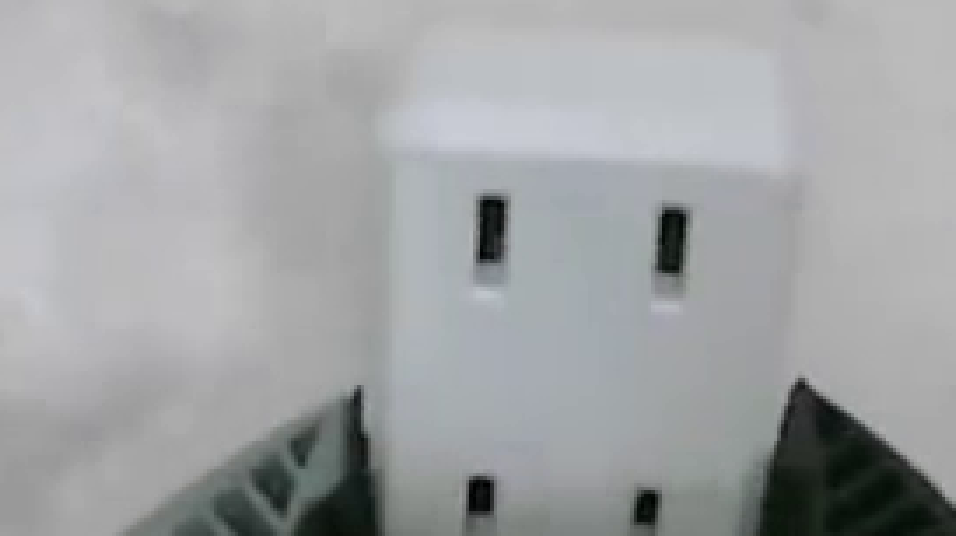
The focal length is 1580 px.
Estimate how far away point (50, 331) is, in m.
0.136
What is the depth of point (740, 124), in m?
0.107
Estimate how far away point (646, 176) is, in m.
0.105
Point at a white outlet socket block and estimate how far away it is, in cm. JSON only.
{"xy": [576, 404], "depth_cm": 11.1}
